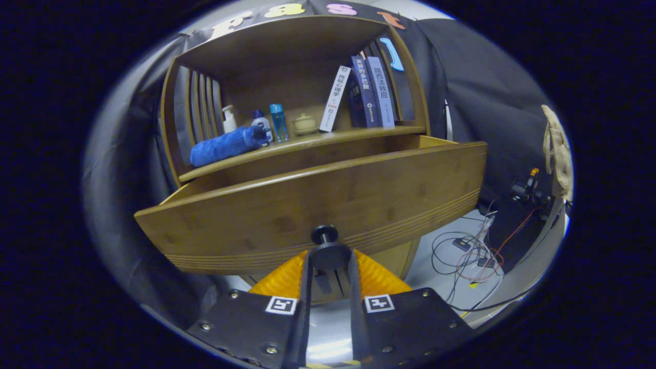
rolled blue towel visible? Yes.
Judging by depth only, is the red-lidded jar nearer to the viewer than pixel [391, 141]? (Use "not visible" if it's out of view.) not visible
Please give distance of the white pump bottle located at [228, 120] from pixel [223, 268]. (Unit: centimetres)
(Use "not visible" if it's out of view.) Approximately 51 centimeters.
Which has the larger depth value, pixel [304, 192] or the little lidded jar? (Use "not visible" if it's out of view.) The little lidded jar.
